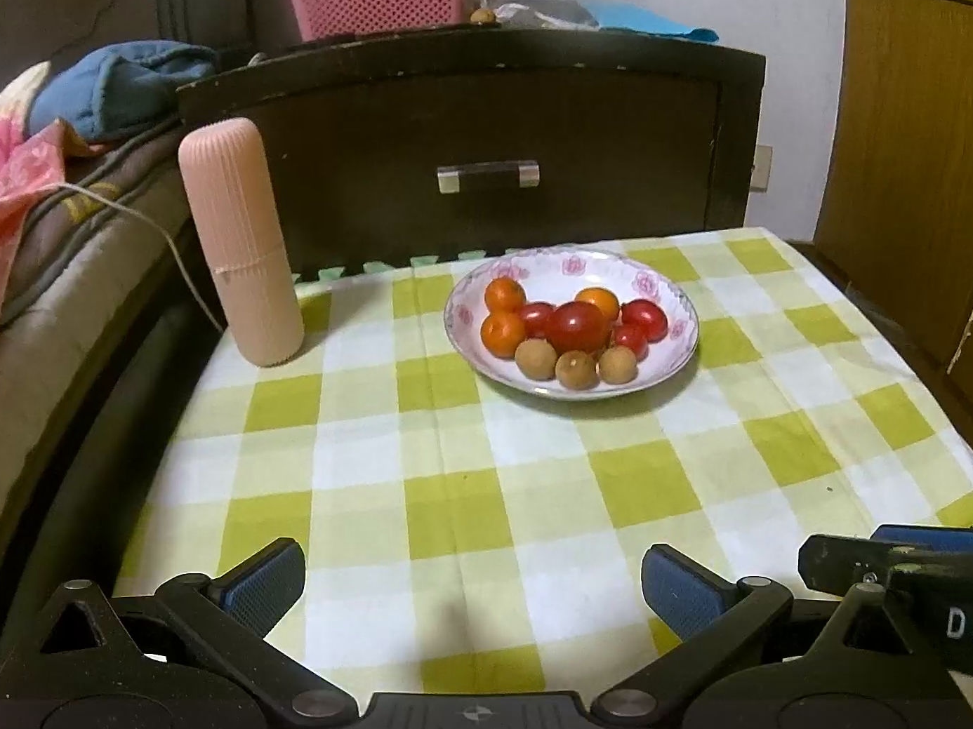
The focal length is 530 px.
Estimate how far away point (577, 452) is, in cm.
31.2
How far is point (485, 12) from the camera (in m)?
0.40
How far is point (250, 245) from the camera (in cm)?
31.1
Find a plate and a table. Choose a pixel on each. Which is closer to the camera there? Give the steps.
Plate: at (682, 346), depth ~ 33.3 cm
Table: at (479, 501), depth ~ 29.2 cm
Depths: 29.2 < 33.3
Answer: table
